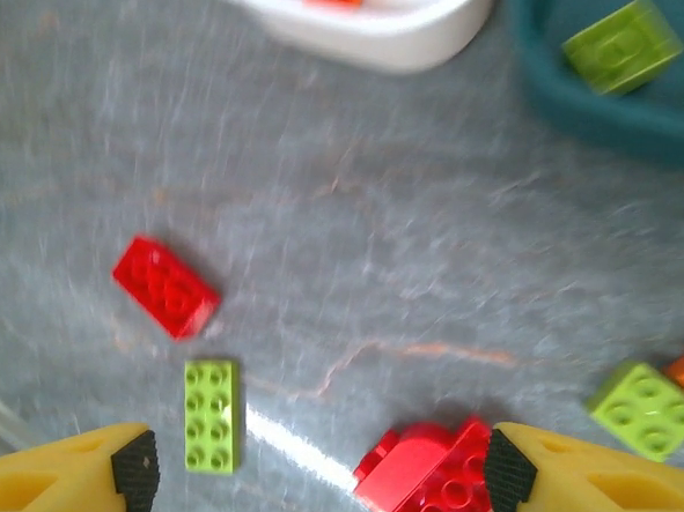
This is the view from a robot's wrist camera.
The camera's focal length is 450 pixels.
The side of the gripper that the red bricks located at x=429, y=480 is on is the right.
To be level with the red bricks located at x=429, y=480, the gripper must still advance 0.08 metres.
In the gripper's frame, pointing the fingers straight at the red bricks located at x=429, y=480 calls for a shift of 0.05 metres right and 0.11 metres down.
